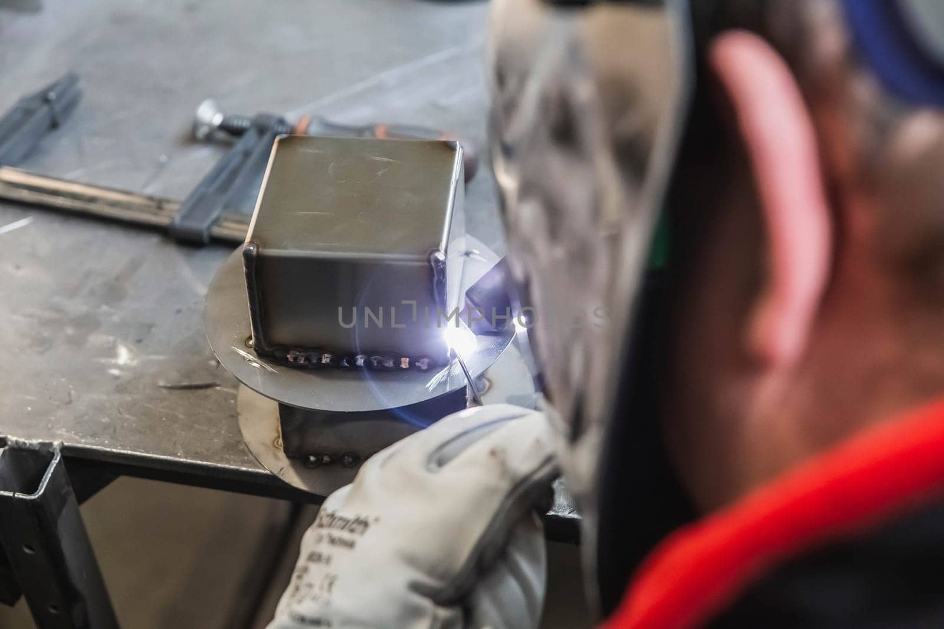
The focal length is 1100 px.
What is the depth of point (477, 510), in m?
0.611
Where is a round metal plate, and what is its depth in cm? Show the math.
Location: (337, 381)
Endpoints: (210, 344), (493, 361)
Size in the image = √((493 - 210)² + (361 - 344)²) = 284 px
Real size ≈ 17.8 cm
Distance = focal length × real size / size in the image = 1100 × 17.8 / 284 = 68.9 cm
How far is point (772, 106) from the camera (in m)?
0.390
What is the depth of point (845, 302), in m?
0.393
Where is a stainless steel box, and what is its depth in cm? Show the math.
Location: (356, 251)
Endpoints: (307, 366), (403, 141)
Size in the image = √((403 - 307)² + (366 - 141)²) = 245 px
Real size ≈ 14.8 cm
Distance = focal length × real size / size in the image = 1100 × 14.8 / 245 = 66.4 cm
